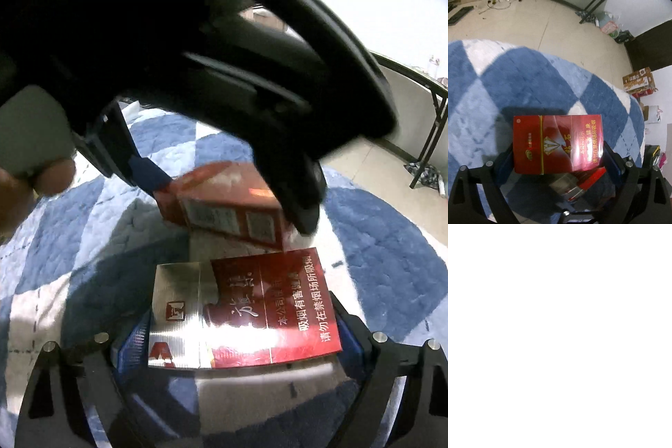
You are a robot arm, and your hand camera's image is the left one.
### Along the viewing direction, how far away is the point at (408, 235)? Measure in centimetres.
13.2 centimetres or so.

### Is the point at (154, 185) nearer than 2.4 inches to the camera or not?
no

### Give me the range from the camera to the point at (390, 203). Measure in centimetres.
Estimated at 81.0 centimetres.

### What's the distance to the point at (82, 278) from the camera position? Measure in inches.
I'd estimate 5.5 inches.

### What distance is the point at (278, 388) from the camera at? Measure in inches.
Close to 3.5 inches.

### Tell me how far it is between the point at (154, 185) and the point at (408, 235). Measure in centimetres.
Estimated: 20.7 centimetres.

